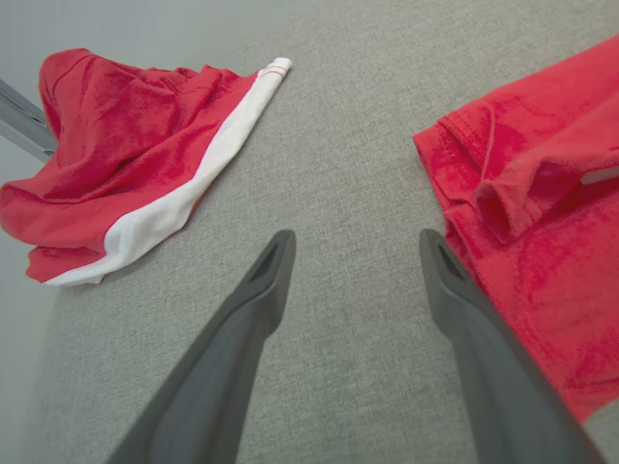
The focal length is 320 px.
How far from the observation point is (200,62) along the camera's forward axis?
1.172ft

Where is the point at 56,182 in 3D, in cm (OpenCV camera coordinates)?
(-15.9, -3.2, 21.2)

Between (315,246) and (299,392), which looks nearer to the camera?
(299,392)

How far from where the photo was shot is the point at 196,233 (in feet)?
0.677

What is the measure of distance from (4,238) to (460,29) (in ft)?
2.297

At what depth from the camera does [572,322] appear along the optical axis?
94mm

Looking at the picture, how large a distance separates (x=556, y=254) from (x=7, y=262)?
71.0 centimetres

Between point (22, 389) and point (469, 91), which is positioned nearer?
point (469, 91)

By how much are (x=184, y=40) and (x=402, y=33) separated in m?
0.578

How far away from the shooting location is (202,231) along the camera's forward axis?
0.205m

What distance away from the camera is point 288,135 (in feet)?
0.692

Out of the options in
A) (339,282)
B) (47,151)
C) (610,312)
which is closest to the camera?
(610,312)

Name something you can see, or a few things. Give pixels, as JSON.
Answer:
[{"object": "white label", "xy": [611, 173]}]

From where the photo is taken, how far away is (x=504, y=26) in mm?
174

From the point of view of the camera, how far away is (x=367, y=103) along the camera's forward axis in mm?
192

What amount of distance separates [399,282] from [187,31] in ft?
2.298

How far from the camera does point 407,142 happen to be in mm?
166

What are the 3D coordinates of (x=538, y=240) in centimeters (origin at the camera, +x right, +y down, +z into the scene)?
(8.0, 0.3, 10.1)
